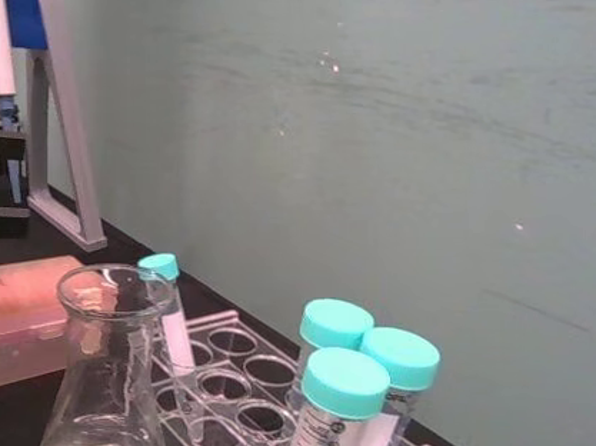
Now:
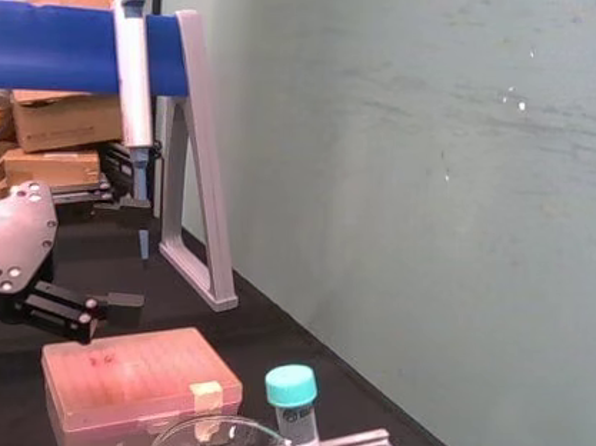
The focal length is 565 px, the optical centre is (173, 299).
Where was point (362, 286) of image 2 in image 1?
[216, 236]
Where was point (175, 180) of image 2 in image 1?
[38, 133]
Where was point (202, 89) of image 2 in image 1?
[60, 42]
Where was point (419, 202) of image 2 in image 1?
[259, 155]
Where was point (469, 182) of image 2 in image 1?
[298, 135]
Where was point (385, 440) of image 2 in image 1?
[235, 318]
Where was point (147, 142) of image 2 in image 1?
[12, 91]
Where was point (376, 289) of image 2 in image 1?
[229, 237]
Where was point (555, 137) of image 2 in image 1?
[361, 94]
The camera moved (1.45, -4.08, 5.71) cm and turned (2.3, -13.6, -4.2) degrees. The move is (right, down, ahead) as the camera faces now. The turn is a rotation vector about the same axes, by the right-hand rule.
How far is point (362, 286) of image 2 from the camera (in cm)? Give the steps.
In image 1: (216, 236)
Lens distortion: small
Without the rotation = (216, 236) rotated by (-2.3, 13.6, 4.2) degrees = (360, 265)
Disparity in y = 265 - 286 = -21 px
Pixels from centre = 265 - 299 = -34 px
Depth = (focal length × move down - pixels from centre × move ahead) / disparity = (565 × (-4.08) - (-34) × 5.71) / (-21) = (-2305.2 - (-194.14)) / (-21) = -2111.06 / (-21) = 100.5 cm
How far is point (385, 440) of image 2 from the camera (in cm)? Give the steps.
In image 1: (235, 318)
Lens distortion: small
Without the rotation = (235, 318) rotated by (-2.3, 13.6, 4.2) degrees = (375, 352)
Disparity in y = 352 - 440 = -88 px
Pixels from centre = 352 - 299 = 53 px
Depth = (focal length × move down - pixels from centre × move ahead) / disparity = (565 × (-4.08) - 53 × 5.71) / (-88) = (-2305.2 - 302.63) / (-88) = -2607.83 / (-88) = 29.6 cm
